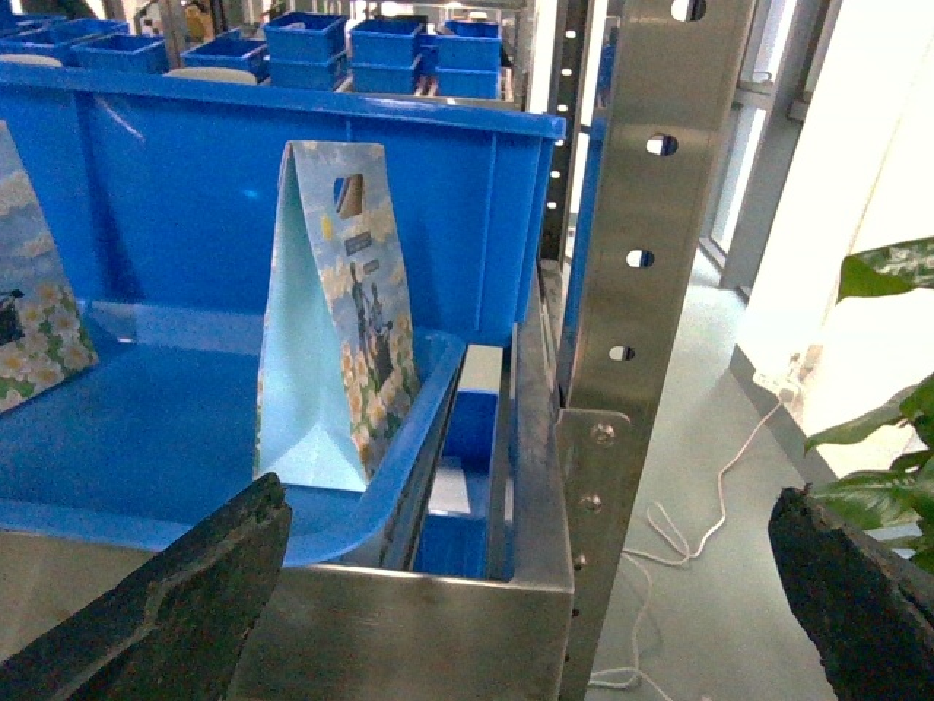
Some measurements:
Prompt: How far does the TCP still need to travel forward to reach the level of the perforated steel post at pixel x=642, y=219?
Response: 0.179 meters

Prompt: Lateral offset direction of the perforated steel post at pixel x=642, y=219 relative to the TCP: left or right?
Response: right

